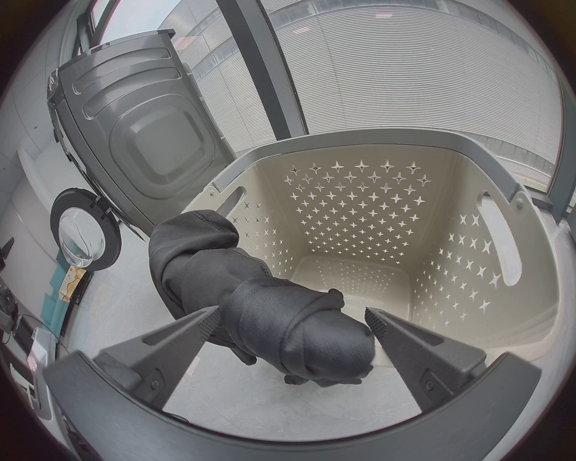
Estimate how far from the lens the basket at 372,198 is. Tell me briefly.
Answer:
About 0.264 m from the camera.
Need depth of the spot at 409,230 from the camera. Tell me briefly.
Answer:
Depth: 0.263 m.
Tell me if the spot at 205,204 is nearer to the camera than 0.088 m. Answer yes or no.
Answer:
No.
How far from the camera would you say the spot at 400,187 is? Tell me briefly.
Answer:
Roughly 0.220 m from the viewpoint.
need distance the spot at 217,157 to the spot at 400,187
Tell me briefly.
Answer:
~0.519 m
